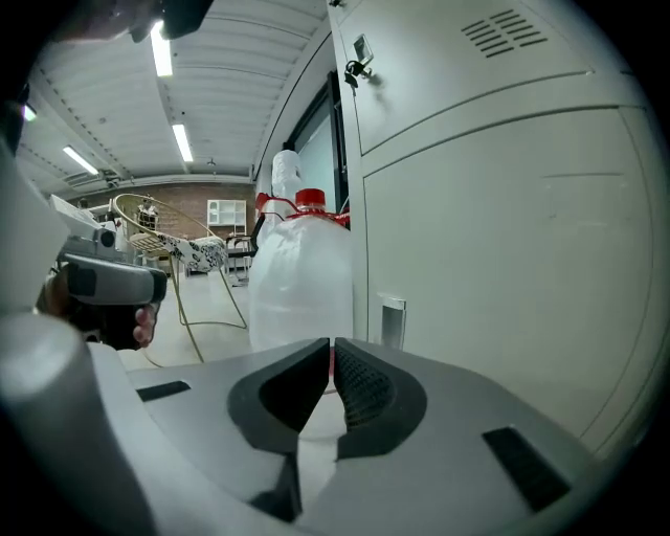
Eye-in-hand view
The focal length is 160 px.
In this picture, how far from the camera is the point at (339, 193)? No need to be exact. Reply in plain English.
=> About 1.33 m from the camera.
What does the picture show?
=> A wide-angle view over a gripper shows a plastic jug beside a pale cabinet, with a wire-framed chair in the room behind.
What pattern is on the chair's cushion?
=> It has a black and white pattern.
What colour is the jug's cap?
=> The cap is red.
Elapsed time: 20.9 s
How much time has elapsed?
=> 20.9 seconds
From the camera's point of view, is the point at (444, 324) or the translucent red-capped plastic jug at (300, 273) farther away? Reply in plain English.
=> The translucent red-capped plastic jug at (300, 273) is more distant.
